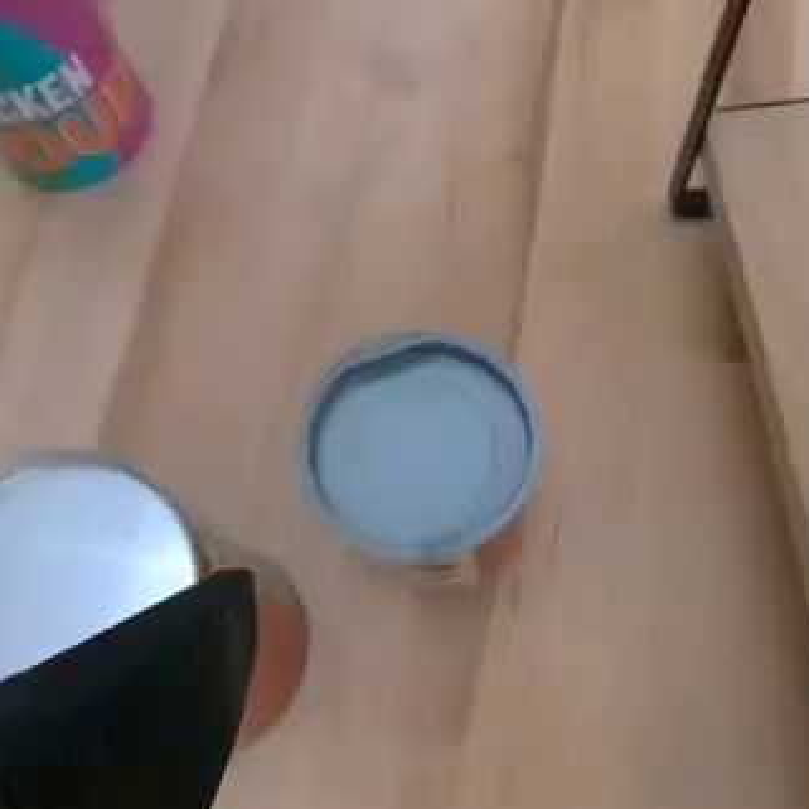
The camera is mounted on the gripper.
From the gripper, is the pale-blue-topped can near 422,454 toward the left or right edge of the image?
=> left
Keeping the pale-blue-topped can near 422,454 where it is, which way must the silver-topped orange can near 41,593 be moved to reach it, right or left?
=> right
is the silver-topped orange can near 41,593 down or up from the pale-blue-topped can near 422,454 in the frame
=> down
